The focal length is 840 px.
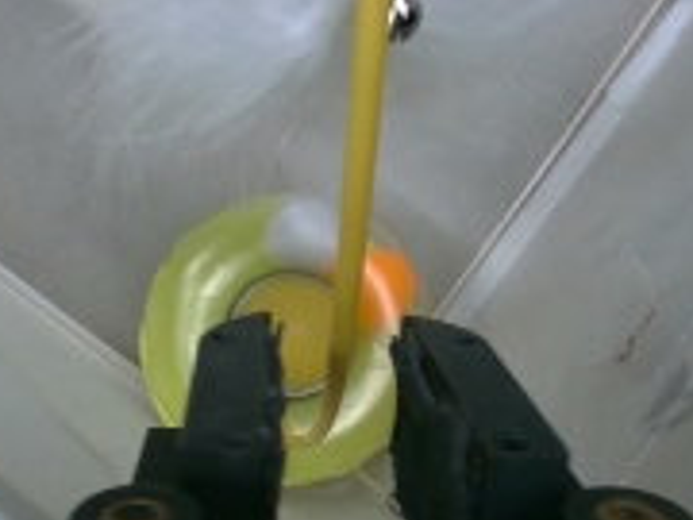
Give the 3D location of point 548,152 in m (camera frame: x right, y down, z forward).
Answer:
(0.070, -0.037, 0.306)

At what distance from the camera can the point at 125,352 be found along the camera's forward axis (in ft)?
0.960

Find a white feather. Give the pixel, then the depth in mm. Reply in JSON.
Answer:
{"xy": [194, 48], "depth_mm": 301}

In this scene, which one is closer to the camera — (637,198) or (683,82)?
(637,198)

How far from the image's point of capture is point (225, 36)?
302 millimetres

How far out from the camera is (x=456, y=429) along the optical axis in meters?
0.085

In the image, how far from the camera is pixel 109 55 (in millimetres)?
299

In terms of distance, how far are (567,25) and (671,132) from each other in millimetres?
85

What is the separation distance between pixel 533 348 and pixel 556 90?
121 millimetres

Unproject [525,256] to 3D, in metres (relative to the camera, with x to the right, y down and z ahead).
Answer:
(0.060, -0.001, 0.295)

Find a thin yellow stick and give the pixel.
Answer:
(367,105)

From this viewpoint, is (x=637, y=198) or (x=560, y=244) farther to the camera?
(x=560, y=244)

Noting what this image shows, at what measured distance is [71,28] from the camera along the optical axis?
0.298m

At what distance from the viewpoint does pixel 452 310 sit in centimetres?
30.0

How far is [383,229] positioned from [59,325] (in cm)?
12.0

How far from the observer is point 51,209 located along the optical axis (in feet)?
0.964

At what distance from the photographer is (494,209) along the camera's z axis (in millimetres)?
304

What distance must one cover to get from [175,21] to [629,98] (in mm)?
161
